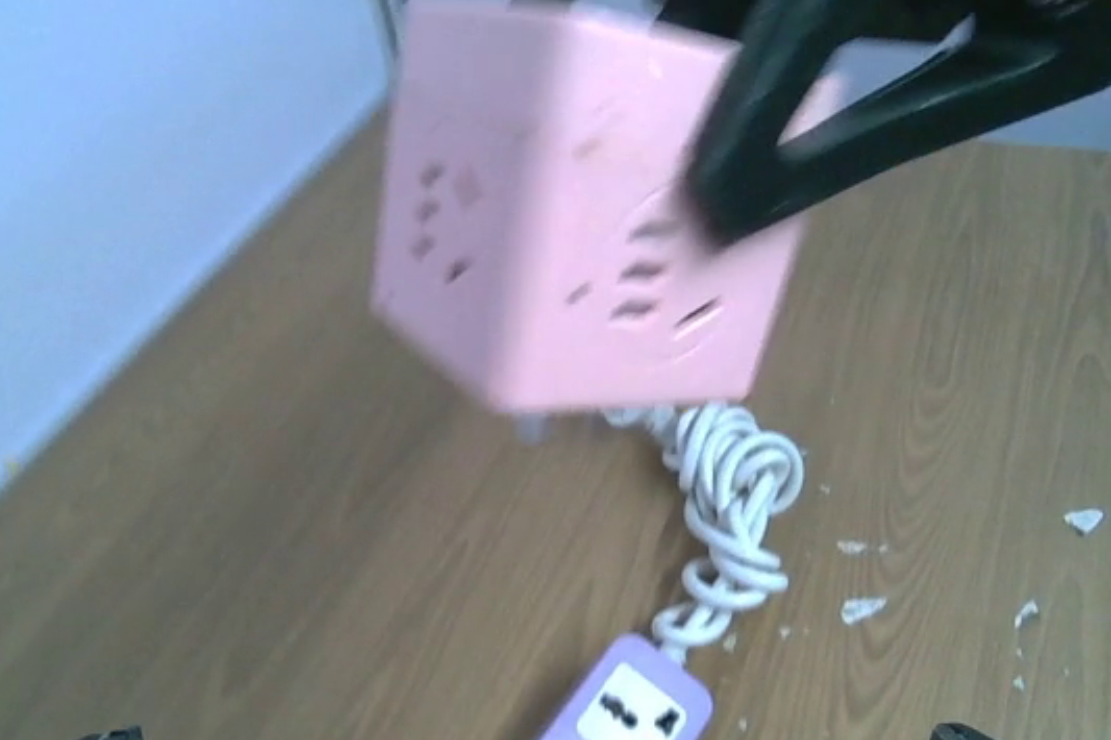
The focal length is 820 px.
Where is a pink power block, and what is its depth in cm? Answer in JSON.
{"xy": [547, 265], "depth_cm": 12.3}
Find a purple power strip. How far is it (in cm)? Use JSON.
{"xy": [638, 709], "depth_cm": 32.3}
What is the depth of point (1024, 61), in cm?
13.0
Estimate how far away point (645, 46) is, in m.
0.113
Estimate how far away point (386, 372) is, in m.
0.522
